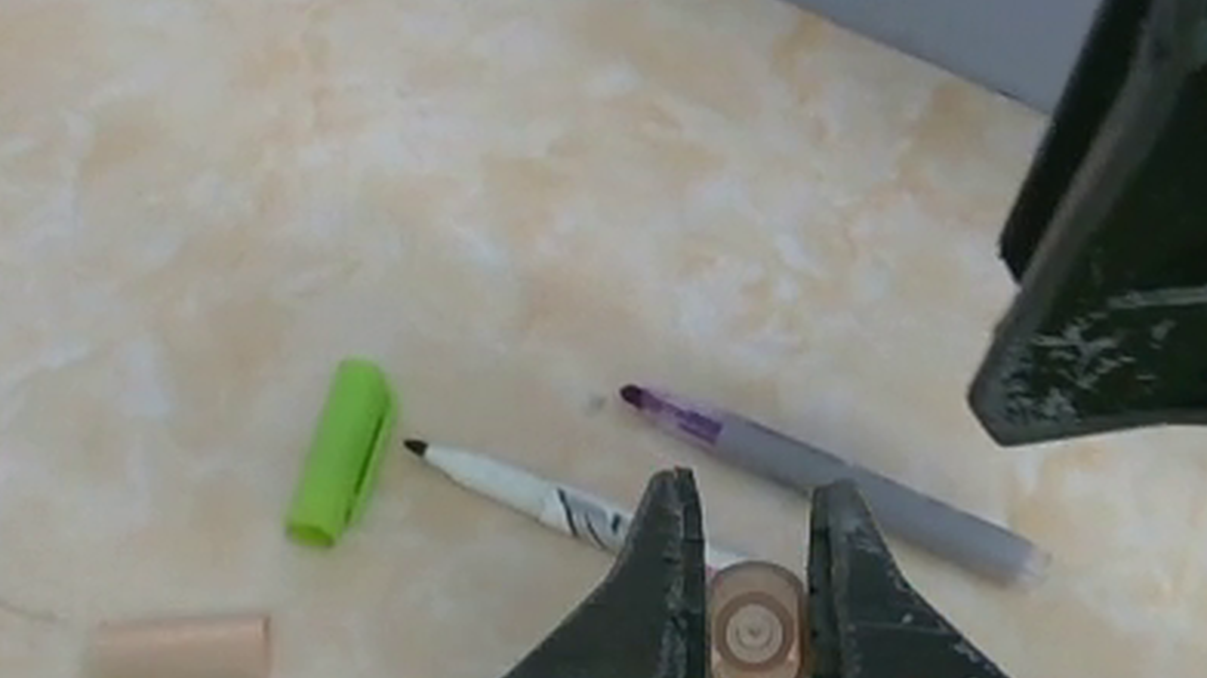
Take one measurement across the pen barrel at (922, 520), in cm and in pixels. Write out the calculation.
Physical size: about 7.9 cm
Opposite edges: (721, 433), (1040, 572)
Apparent size = sqrt((1040 - 721)^2 + (572 - 433)^2) = 348 px
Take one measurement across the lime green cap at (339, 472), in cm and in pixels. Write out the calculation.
Physical size: about 4.2 cm
Opposite edges: (316, 543), (375, 365)
Apparent size = sqrt((375 - 316)^2 + (543 - 365)^2) = 188 px
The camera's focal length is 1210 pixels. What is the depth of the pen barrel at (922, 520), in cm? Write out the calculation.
Distance from the camera = focal length * physical size / apparent size = 1210 * 7.9 / 348 = 27.5 cm
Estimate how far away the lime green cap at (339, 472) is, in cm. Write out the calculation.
Distance from the camera = focal length * physical size / apparent size = 1210 * 4.2 / 188 = 27.0 cm
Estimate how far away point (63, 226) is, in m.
0.288
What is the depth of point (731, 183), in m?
0.338
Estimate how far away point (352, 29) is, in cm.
34.7
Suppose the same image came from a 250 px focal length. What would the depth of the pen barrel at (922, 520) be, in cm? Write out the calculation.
Distance from the camera = focal length * physical size / apparent size = 250 * 7.9 / 348 = 5.7 cm
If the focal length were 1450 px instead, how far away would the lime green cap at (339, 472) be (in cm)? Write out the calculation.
Distance from the camera = focal length * physical size / apparent size = 1450 * 4.2 / 188 = 32.4 cm
